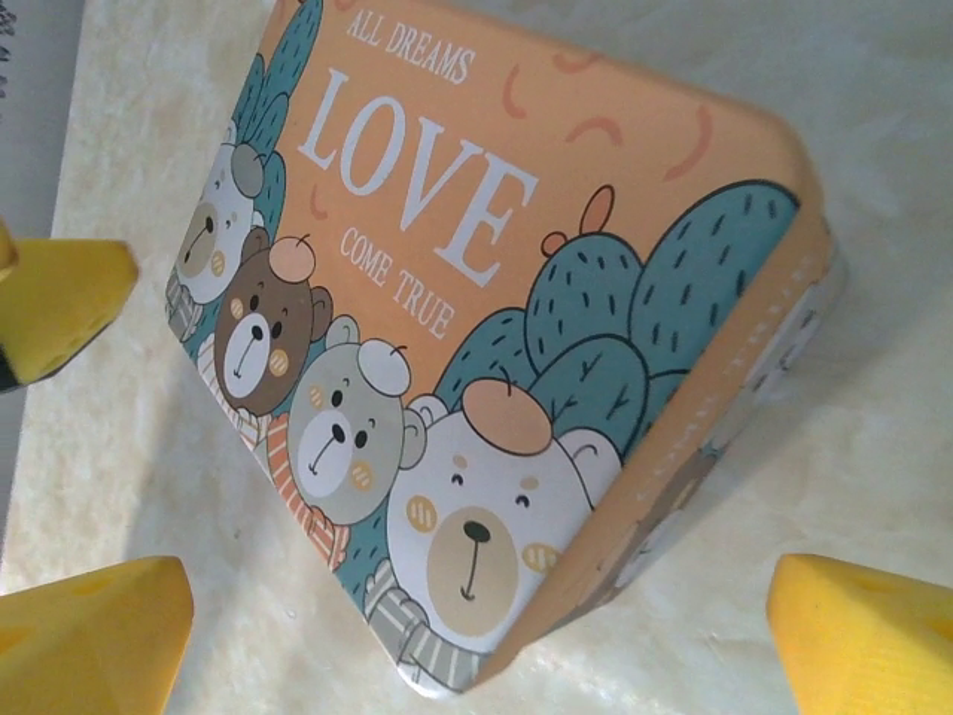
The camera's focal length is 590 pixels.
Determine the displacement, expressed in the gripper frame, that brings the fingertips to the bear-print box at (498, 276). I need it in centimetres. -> Right: 0 centimeters, then up: 4 centimeters, then forward: 5 centimeters
